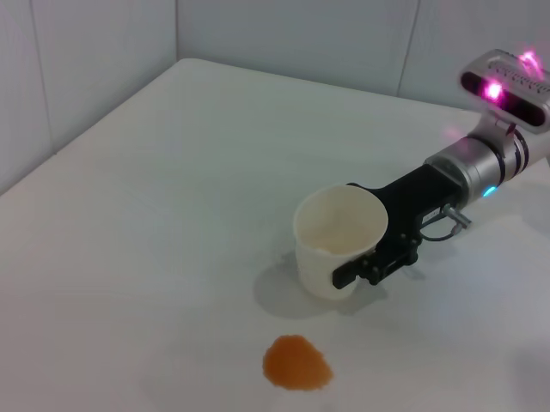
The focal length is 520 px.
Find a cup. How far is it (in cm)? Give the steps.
Location: (339, 241)
Opposite edges: (305, 288), (358, 187)
Apparent span = √((358 - 305)² + (288 - 187)²) = 114 px
True span ≈ 9.9 cm
Depth = focal length · true span / apparent span = 520 · 9.9 / 114 = 45.2 cm
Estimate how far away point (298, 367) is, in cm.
39.3
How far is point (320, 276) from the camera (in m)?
0.433
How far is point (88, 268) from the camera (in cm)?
45.1
